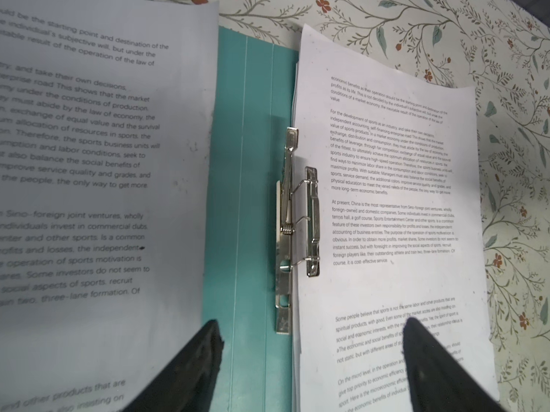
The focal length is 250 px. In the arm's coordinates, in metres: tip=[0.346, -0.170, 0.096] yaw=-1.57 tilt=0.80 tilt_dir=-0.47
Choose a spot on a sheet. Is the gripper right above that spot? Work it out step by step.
Sheet: at (86, 67)
Going straight down, the gripper lands at: (257, 299)
Error right in the picture: about -0.107 m
Error up in the picture: about 0.126 m
Picture right, in the arm's axes = (cos(yaw), sin(yaw)) = (cos(-1.57), sin(-1.57)) = (0.001, -1.000)
Picture up, in the arm's axes = (-sin(yaw), cos(yaw)) = (1.000, 0.001)
Move = error right * picture right + error up * picture up = -0.107 * (0.001, -1.000) + 0.126 * (1.000, 0.001) = (0.126, 0.107) m
Goal = tip + move = (0.346, -0.170) + (0.126, 0.107) = (0.472, -0.063) m
Distance to move = sqrt(0.126^2 + 0.107^2) = 0.165 m
Lined up (within 0.02 m)? 0.165 >= 0.02, so no
